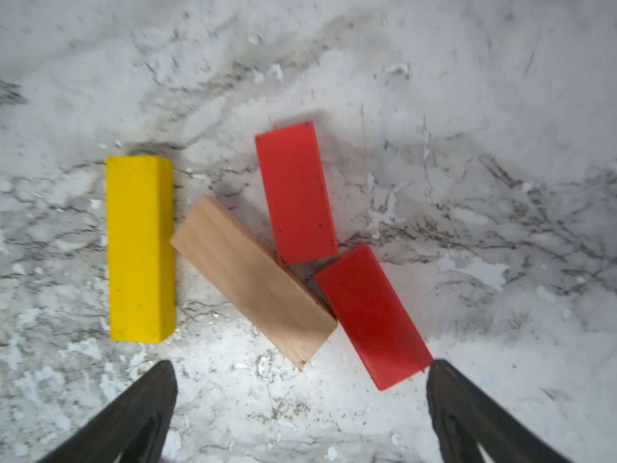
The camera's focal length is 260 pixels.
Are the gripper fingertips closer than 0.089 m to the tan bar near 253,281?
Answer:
Yes
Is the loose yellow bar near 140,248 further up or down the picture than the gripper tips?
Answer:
Up
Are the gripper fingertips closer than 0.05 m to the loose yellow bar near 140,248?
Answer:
No
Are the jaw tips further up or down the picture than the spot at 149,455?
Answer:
Up
